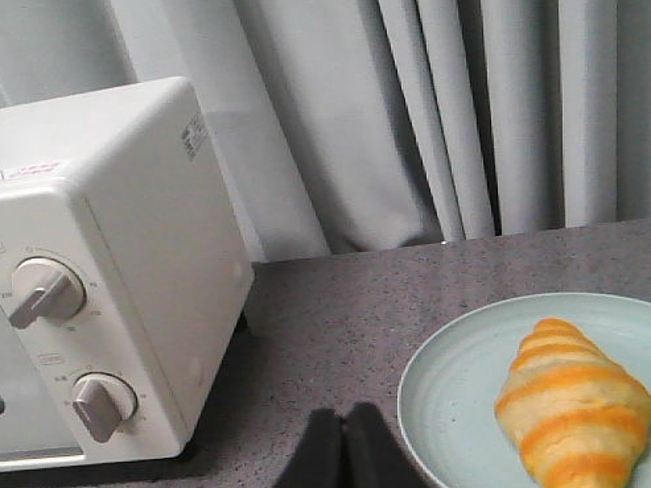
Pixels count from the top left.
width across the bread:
0.081 m
